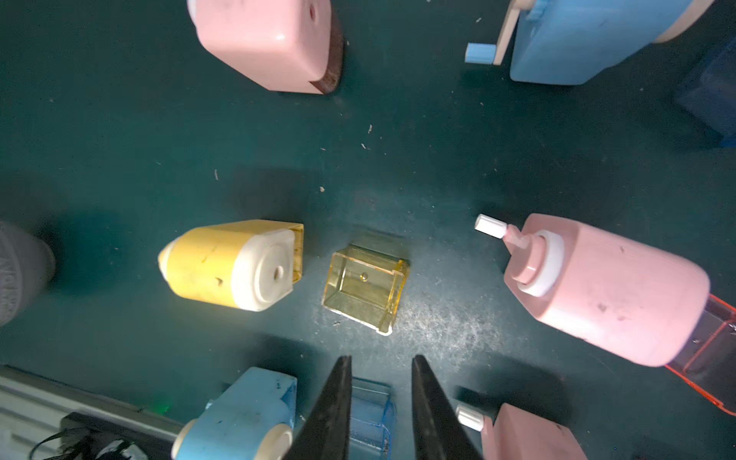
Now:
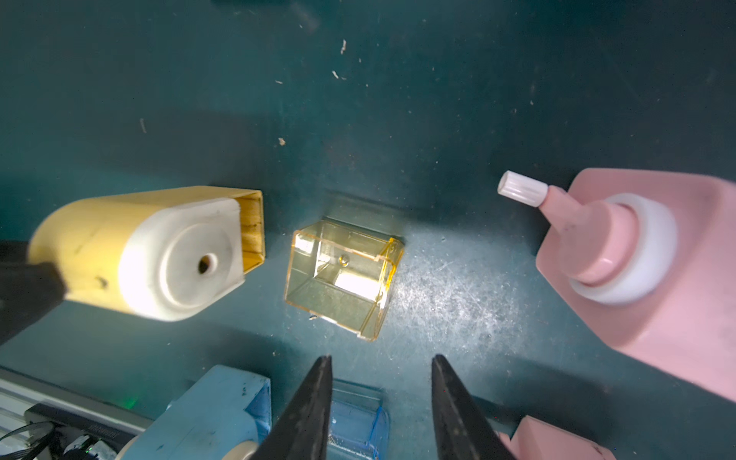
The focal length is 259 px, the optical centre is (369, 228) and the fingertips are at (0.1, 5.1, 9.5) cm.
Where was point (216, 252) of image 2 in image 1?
[282, 265]
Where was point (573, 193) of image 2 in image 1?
[524, 228]
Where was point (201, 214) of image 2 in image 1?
[276, 239]
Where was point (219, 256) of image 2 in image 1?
[284, 268]
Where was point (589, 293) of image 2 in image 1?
[525, 289]
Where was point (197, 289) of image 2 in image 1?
[271, 290]
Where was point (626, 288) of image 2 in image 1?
[540, 283]
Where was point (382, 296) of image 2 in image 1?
[393, 304]
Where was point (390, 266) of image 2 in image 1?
[399, 280]
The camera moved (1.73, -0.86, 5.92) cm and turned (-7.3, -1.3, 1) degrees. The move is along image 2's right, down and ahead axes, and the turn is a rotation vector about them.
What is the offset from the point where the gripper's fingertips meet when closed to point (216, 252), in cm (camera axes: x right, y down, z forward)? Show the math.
Match in image 1: (282, 265)
Lens distortion: small
Without the rotation = (282, 265) rotated by (7.3, 1.3, -1) degrees = (290, 233)
Disparity in x = 290 − 216 = 74 px
Pixels from centre = 290 − 369 = -79 px
Depth = (focal length × move right − pixels from centre × move ahead) / disparity = (259 × 1.73 − (-79) × 5.92) / 74 = (448.07 − (-467.68)) / 74 = 915.75 / 74 = 12.4 cm
Right of the camera = (x − centre x) × depth / focal length = (216 − 369) × 12.4 / 259 = -7.3 cm
Down from the camera = (y − centre y) × depth / focal length = (252 − 228) × 12.4 / 259 = 1.1 cm
Offset = (right, down, depth) − fingertips = (-7.3, 1.1, 12.4) − (0.1, 5.1, 9.5) = (-7.4, -4.0, 2.9) cm
Would closing now pinch that exact spot? no
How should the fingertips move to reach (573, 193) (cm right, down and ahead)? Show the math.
Match in image 1: (524, 228)
Lens distortion: small
Without the rotation = (524, 228) rotated by (7.3, 1.3, -1) degrees = (533, 192)
Disparity in x = 533 − 573 = -40 px
Pixels from centre = 533 − 369 = 164 px
Depth = (focal length × move right − pixels from centre × move ahead) / disparity = (259 × 1.73 − 164 × 5.92) / (-40) = (448.07 − 970.88) / (-40) = -522.81 / (-40) = 13.1 cm
Right of the camera = (x − centre x) × depth / focal length = (573 − 369) × 13.1 / 259 = 10.3 cm
Down from the camera = (y − centre y) × depth / focal length = (193 − 228) × 13.1 / 259 = -1.8 cm
Offset = (right, down, depth) − fingertips = (10.3, -1.8, 13.1) − (0.1, 5.1, 9.5) = (10.2, -6.9, 3.6) cm
Would closing now pinch that exact spot? no
